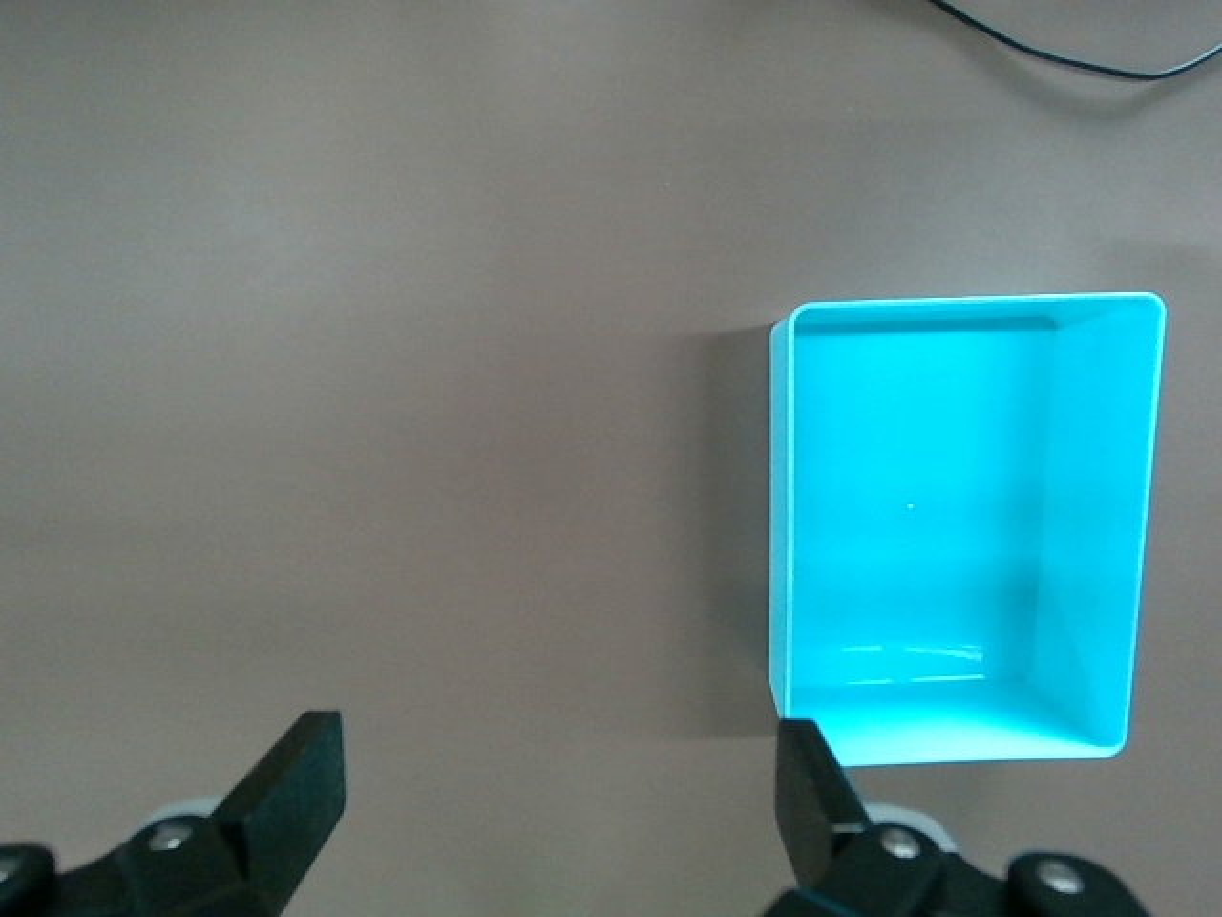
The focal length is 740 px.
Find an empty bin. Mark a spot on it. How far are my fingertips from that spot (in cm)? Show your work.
Where the fingertips would meet: at (566, 730), depth ≈ 16.4 cm
Empty bin: at (778, 514), depth ≈ 55.6 cm
Ahead = object depth - fingertip depth = 55.6 - 16.4 = 39.2 cm
Right of the fingertips ≈ 13.3 cm
Down from the fingertips ≈ -2.0 cm
Total distance = √(ahead² + right² + down²) = √(39.2² + 13.3² + (-2.0)²) = 41.4 cm
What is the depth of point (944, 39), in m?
0.53
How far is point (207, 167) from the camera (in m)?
0.54
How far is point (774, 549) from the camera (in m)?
0.58
